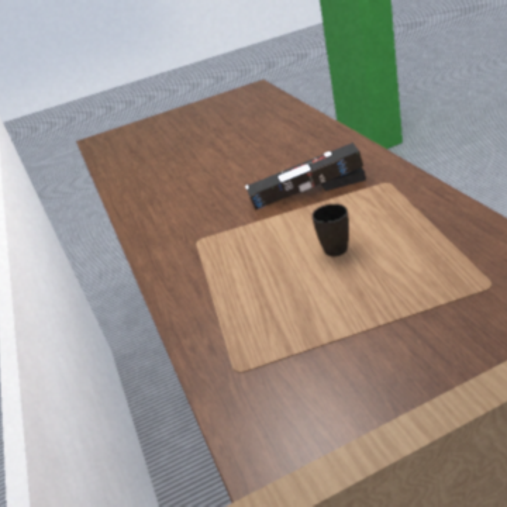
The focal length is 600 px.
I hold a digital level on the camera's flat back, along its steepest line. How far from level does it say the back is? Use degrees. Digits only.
57
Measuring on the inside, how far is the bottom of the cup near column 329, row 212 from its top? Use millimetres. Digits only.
74
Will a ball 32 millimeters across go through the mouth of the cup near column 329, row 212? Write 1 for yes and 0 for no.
1
